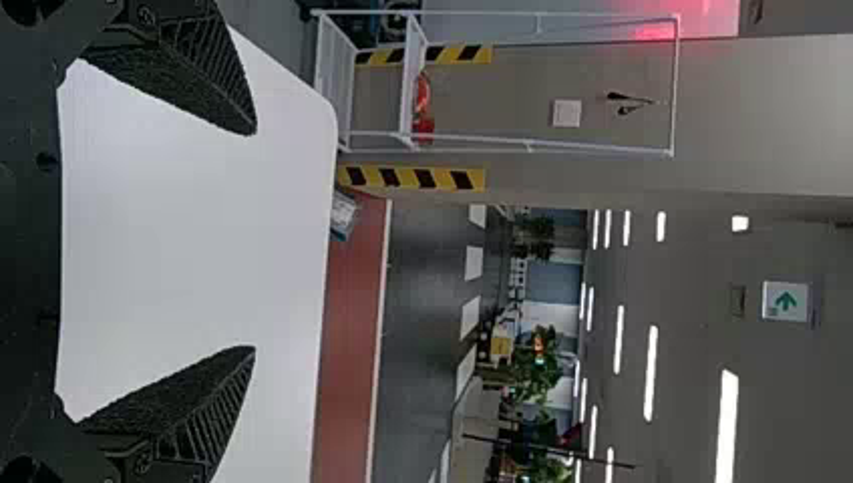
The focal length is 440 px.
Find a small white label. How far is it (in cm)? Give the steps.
Pixel: (785, 306)
Edges: (786, 282), (786, 320)
Span in the image = 320 - 282 = 38 px
Physical span ~ 22.7 cm
Depth = focal length * physical span / span in the image = 440 * 22.7 / 38 = 262.8 cm
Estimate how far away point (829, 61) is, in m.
1.779
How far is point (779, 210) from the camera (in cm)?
214.1
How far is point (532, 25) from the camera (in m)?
2.081
